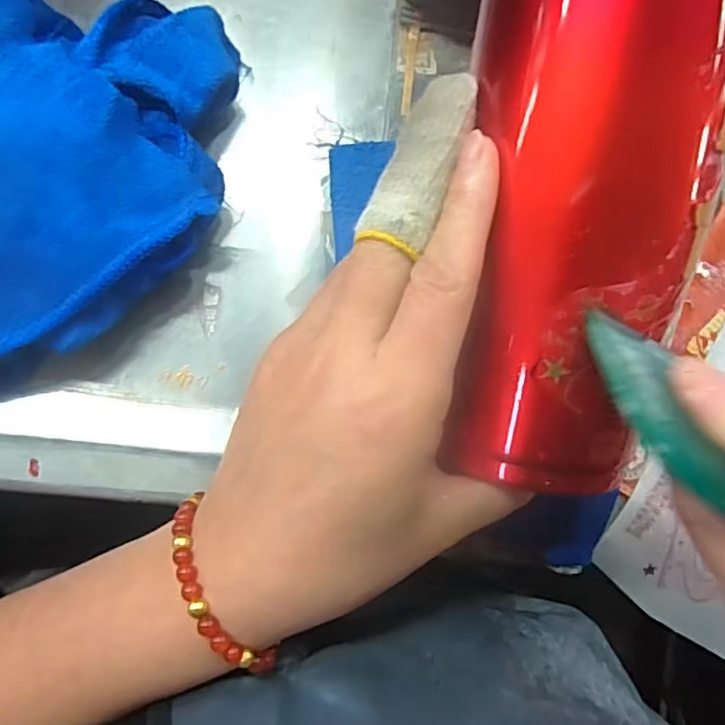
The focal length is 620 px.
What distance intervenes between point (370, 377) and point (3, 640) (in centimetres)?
15.4

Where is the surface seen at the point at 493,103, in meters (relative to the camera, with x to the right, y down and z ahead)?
(0.040, -0.079, 0.193)

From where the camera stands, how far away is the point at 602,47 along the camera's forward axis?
0.180m

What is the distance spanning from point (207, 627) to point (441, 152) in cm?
15.8

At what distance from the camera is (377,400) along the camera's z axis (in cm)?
16.9

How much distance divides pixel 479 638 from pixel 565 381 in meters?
0.109

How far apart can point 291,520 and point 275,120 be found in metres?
0.191

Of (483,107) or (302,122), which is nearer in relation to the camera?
(483,107)

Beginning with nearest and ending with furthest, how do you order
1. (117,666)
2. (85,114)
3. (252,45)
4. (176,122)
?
(117,666), (85,114), (176,122), (252,45)

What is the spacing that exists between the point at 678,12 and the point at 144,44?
0.593 ft

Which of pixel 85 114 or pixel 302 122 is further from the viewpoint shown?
pixel 302 122

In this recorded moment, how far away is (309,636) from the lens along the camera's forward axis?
22.3 cm

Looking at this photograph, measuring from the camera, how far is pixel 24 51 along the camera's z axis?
0.755 feet

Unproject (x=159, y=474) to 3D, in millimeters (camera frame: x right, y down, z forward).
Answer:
(-87, 48, 264)

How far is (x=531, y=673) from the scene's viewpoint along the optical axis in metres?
0.224

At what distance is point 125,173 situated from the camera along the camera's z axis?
22.6 centimetres

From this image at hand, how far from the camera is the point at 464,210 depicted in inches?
7.11

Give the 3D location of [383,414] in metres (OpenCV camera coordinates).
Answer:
(0.006, 0.015, 0.168)

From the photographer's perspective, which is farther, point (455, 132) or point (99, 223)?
point (99, 223)

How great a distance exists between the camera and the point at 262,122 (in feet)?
0.937

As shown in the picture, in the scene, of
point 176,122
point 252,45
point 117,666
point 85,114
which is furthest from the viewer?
point 252,45

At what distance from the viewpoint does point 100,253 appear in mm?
226
